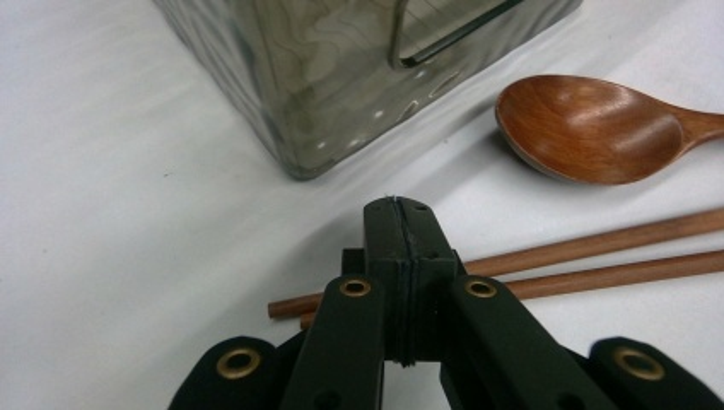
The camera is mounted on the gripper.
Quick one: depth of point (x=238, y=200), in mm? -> 122 mm.
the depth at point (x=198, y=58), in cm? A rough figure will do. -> 14 cm.
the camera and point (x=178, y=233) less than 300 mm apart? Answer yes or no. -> Yes.
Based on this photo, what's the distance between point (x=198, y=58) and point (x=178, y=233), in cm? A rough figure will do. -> 7 cm.
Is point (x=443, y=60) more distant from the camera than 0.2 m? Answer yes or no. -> No.
